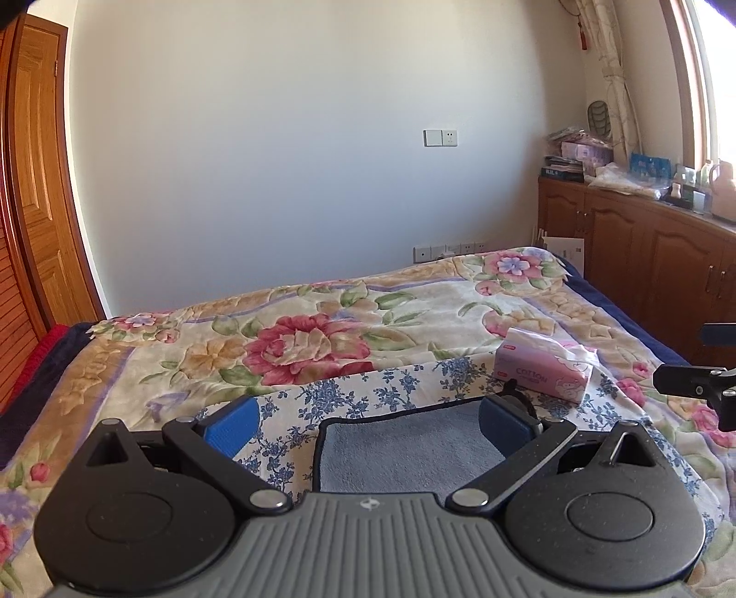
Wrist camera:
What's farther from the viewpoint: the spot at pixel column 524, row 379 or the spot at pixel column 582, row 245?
spot at pixel column 582, row 245
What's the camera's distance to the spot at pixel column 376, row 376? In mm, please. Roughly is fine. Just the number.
551
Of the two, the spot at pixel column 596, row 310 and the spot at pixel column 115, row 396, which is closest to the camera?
spot at pixel column 115, row 396
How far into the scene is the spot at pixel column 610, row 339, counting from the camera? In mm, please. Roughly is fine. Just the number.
594
